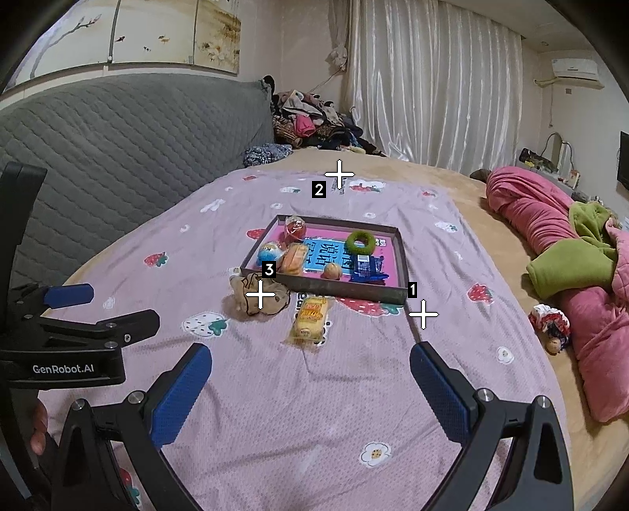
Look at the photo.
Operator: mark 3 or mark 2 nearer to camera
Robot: Mark 3
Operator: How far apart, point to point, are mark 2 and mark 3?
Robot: Around 79.3cm
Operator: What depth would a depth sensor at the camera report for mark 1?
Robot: Around 36.6cm
